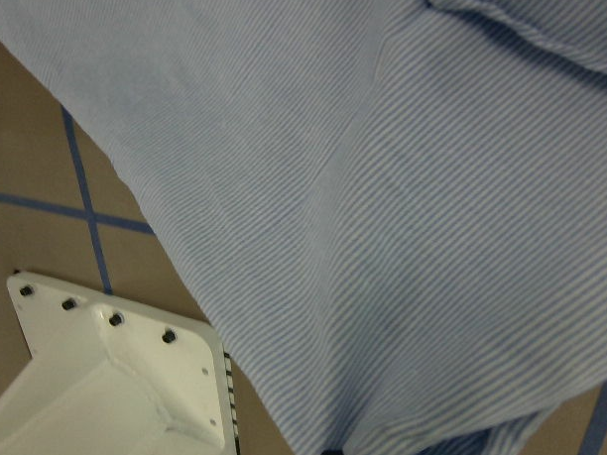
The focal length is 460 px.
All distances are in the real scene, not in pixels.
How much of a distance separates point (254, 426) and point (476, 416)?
28.7 centimetres

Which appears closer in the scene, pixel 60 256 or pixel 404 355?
pixel 404 355

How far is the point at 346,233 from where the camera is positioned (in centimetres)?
17.8

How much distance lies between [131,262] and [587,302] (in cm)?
32.8

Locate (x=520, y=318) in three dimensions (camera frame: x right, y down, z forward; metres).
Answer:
(0.075, 0.031, 0.157)

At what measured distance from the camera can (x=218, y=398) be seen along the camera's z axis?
384mm

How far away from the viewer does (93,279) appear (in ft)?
1.350

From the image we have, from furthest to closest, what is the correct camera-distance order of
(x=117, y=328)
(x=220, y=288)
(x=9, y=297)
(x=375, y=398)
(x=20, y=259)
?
(x=9, y=297) > (x=20, y=259) > (x=117, y=328) > (x=220, y=288) > (x=375, y=398)

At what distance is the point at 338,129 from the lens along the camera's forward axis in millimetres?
203

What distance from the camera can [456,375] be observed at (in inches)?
6.14

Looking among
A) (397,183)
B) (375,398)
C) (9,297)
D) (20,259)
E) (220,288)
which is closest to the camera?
(375,398)

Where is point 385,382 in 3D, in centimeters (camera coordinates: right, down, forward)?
(2.9, 5.5, 16.3)

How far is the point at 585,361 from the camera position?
0.481 ft

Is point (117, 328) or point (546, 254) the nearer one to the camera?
point (546, 254)

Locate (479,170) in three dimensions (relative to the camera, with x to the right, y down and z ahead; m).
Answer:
(0.067, -0.022, 0.175)

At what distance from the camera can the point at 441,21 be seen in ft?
0.607

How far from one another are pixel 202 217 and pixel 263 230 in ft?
0.110

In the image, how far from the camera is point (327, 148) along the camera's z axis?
0.205 metres

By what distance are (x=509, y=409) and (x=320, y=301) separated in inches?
2.90

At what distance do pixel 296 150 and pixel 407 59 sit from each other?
0.206 ft

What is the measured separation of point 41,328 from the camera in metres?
0.461

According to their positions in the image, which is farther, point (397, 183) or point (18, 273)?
point (18, 273)
